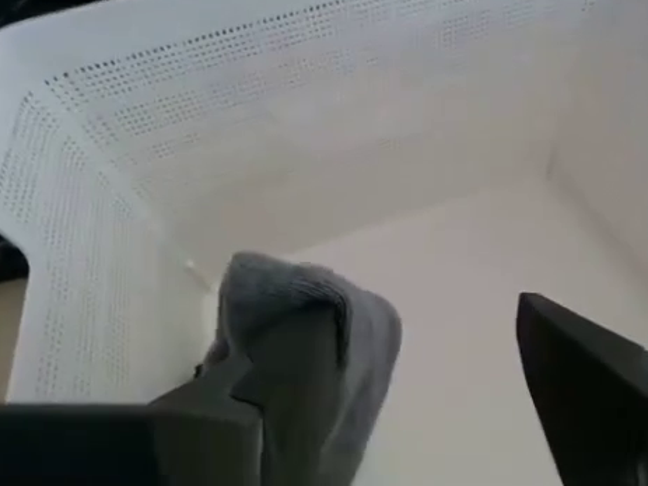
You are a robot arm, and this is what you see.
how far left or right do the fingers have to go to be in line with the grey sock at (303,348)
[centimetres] Left 2.4 cm.
